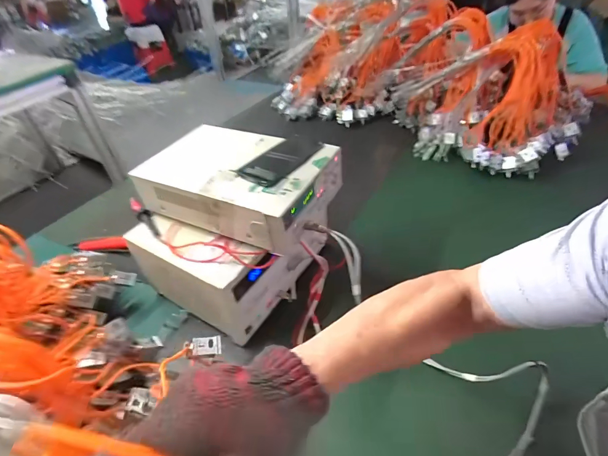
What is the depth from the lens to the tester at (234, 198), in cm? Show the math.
Opposite edges: (130, 171), (329, 203)
True size parallel to the image plane ≈ 36.5 cm
Size in pixels = sqrt((329 - 130)^2 + (203 - 171)^2) = 202 px
Focal length ≈ 340 px
Distance from the camera = focal length * true size / size in pixels = 340 * 36.5 / 202 = 61.4 cm
